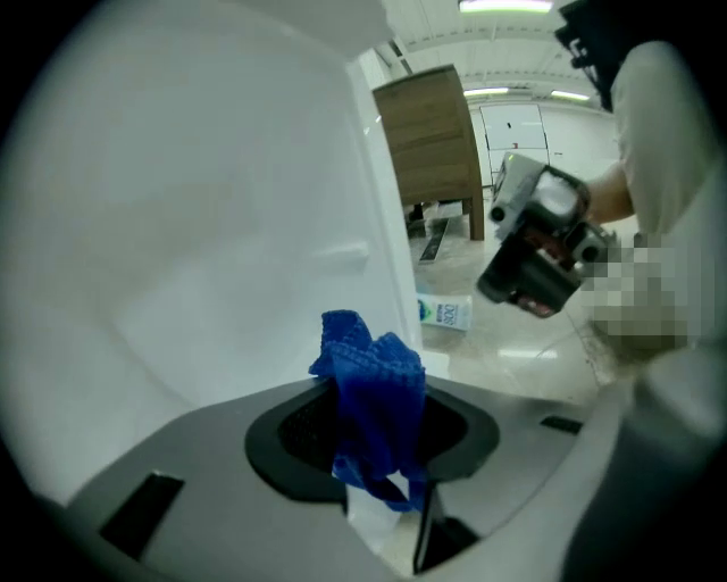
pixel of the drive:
no drive visible
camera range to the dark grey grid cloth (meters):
not in this picture
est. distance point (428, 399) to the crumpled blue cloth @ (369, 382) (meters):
0.03
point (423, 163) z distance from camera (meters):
0.60
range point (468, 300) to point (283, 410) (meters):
0.33
